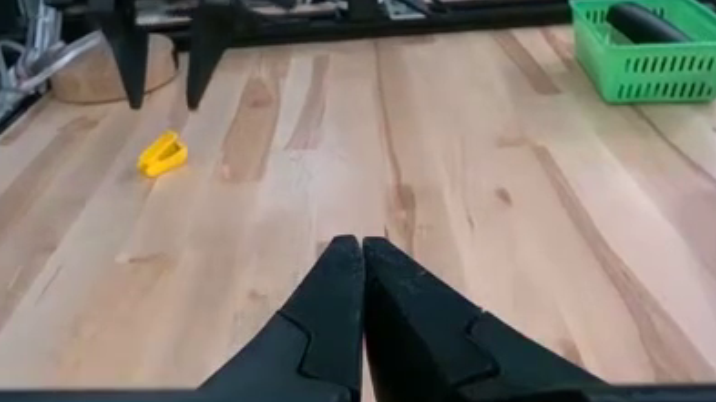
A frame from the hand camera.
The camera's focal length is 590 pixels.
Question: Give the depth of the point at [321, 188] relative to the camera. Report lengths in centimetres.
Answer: 43.7 cm.

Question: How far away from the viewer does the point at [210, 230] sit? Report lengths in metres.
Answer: 0.398 m.

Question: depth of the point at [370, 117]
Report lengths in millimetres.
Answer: 539 mm.

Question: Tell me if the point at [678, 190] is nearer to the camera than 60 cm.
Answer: Yes.

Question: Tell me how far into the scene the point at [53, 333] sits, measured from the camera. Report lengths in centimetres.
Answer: 32.1 cm.

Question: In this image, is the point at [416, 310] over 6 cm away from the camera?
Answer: Yes.

